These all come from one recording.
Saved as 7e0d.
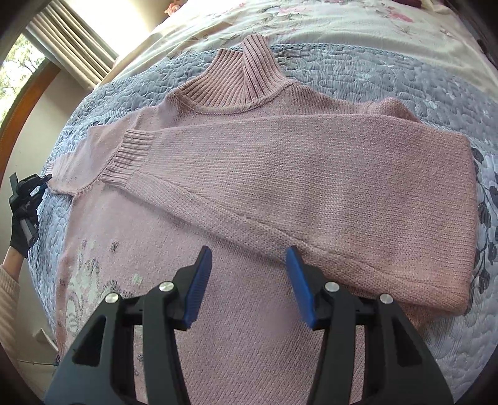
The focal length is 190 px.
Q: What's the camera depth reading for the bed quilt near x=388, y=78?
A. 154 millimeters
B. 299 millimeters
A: A. 154 millimeters
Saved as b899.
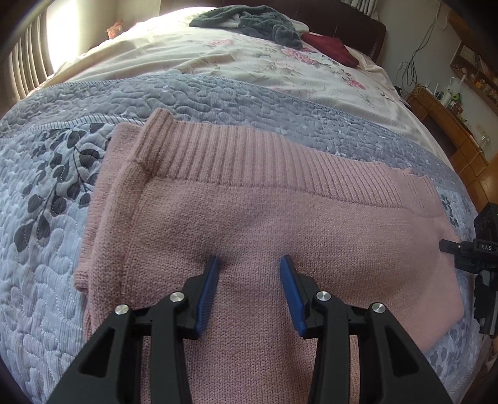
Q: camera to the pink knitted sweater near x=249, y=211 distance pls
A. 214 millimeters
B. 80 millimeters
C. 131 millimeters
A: C. 131 millimeters
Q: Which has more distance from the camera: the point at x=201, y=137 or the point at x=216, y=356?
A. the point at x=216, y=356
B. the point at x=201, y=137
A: B. the point at x=201, y=137
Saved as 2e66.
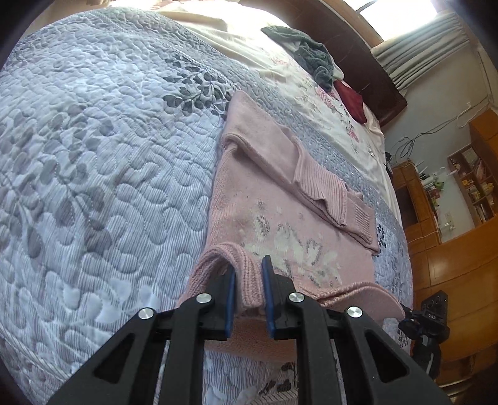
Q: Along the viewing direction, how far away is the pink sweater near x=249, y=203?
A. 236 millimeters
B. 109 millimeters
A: A. 236 millimeters
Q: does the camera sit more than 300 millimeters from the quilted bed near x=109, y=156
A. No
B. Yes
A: A. No
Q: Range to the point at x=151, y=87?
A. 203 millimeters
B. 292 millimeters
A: A. 203 millimeters
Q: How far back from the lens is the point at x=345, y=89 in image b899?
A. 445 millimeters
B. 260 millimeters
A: A. 445 millimeters
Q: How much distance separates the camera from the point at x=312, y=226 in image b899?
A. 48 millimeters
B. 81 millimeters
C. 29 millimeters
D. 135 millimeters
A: D. 135 millimeters
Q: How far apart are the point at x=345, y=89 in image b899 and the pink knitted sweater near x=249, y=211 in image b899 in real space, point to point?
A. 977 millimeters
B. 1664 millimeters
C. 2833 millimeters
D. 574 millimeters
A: D. 574 millimeters
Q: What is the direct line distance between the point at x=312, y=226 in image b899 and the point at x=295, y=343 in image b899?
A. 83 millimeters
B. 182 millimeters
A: A. 83 millimeters
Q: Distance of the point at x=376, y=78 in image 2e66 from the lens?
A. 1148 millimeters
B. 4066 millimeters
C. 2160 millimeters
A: A. 1148 millimeters
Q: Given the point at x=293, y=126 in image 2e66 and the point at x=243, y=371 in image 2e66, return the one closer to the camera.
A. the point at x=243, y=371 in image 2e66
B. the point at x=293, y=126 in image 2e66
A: A. the point at x=243, y=371 in image 2e66
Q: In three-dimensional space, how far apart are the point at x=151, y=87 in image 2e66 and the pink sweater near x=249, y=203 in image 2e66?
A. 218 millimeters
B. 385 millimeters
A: A. 218 millimeters
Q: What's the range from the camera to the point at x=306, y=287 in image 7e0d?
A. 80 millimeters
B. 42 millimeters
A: A. 80 millimeters
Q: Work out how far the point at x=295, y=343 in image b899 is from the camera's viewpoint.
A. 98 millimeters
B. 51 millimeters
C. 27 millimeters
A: A. 98 millimeters
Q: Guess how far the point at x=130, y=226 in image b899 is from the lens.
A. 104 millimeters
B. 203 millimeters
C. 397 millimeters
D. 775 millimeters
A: A. 104 millimeters
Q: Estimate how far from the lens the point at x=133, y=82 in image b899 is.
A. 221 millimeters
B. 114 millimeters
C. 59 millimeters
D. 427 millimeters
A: A. 221 millimeters
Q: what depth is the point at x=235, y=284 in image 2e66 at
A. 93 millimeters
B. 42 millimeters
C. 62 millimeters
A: A. 93 millimeters
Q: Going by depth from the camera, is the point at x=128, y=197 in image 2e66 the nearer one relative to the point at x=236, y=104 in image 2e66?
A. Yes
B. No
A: A. Yes
